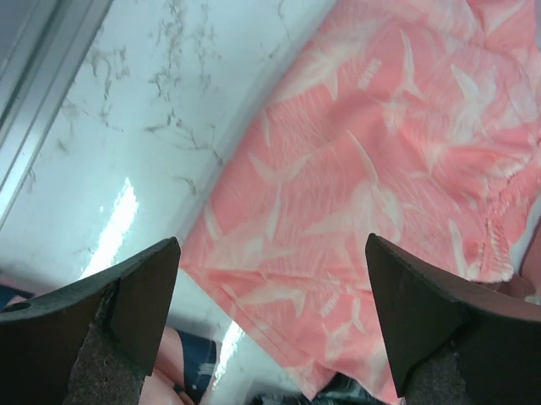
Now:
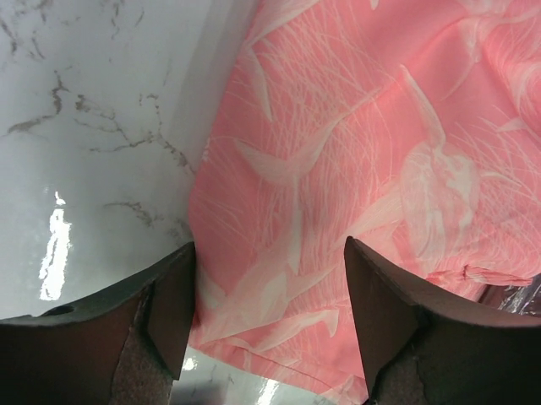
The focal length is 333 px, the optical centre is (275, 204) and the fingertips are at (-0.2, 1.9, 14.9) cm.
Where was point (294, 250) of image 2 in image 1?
[271, 226]
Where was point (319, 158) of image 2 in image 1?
[296, 175]
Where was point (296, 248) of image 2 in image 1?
[273, 225]
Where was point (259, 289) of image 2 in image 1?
[247, 240]
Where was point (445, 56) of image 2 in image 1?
[375, 129]
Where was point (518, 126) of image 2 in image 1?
[422, 175]
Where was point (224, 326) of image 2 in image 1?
[219, 258]
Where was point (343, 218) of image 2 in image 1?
[308, 218]
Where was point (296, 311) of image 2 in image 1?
[267, 268]
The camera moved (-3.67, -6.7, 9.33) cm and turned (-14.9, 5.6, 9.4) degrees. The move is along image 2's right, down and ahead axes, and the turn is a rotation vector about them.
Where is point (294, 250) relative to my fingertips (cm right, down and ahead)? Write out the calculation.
Same point in image 1: (271, 226)
Lens distortion: small
With the camera's turn undone = (271, 226) rotated by (14.9, -5.6, -9.4) degrees = (234, 142)
Disparity in y = 142 - 250 = -108 px
Pixels from centre = 142 - 204 = -62 px
Depth = (focal length · move down - pixels from centre · move ahead) / disparity = (333 · (-6.7) - (-62) · 9.33) / (-108) = (-2231.1 - (-578.46)) / (-108) = -1652.64 / (-108) = 15.3 cm
Right of the camera = (x - centre x) · depth / focal length = (294 - 275) · 15.3 / 333 = 0.9 cm
Down from the camera = (y - centre y) · depth / focal length = (250 - 204) · 15.3 / 333 = 2.1 cm
Offset = (right, down, depth) - fingertips = (0.9, 2.1, 15.3) - (-0.2, 1.9, 14.9) = (1.1, 0.2, 0.4) cm
Would the fingertips close on that exact spot? yes
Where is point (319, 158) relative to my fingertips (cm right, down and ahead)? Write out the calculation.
Same point in image 1: (296, 175)
Lens distortion: small
With the camera's turn undone = (296, 175) rotated by (14.9, -5.6, -9.4) degrees = (251, 83)
Disparity in y = 83 - 158 = -75 px
Pixels from centre = 83 - 204 = -121 px
Depth = (focal length · move down - pixels from centre · move ahead) / disparity = (333 · (-6.7) - (-121) · 9.33) / (-75) = (-2231.1 - (-1128.93)) / (-75) = -1102.17 / (-75) = 14.7 cm
Right of the camera = (x - centre x) · depth / focal length = (319 - 275) · 14.7 / 333 = 1.9 cm
Down from the camera = (y - centre y) · depth / focal length = (158 - 204) · 14.7 / 333 = -2.0 cm
Offset = (right, down, depth) - fingertips = (1.9, -2.0, 14.7) - (-0.2, 1.9, 14.9) = (2.1, -3.9, -0.2) cm
Would the fingertips close on that exact spot? no
